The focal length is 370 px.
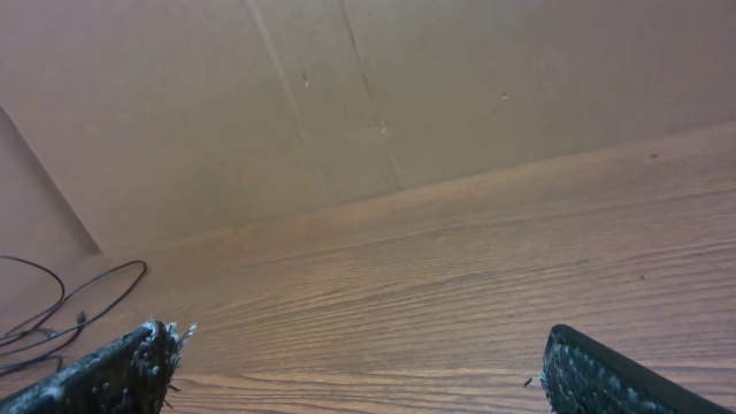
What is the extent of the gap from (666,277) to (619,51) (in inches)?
13.00

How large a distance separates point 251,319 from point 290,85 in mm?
378

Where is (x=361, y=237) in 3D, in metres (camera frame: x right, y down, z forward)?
(-0.005, 0.048, 0.553)

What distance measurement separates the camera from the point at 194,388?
0.39m

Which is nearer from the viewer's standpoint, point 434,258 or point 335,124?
point 434,258

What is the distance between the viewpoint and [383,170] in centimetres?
65.3

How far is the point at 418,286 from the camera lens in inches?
16.08

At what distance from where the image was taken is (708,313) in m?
0.27

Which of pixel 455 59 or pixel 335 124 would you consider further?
pixel 335 124

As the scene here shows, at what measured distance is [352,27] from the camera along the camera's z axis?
0.56 meters

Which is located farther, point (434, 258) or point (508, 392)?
point (434, 258)

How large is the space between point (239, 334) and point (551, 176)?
46.1 centimetres

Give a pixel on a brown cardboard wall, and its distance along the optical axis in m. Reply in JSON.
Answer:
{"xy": [344, 104], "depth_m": 0.616}

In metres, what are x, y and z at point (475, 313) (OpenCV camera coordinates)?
(0.103, 0.100, 0.346)

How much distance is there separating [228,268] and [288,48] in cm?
37.1

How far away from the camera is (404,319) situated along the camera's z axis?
1.220 ft

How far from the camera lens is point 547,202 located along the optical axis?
0.47 m

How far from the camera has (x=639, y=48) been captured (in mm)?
481
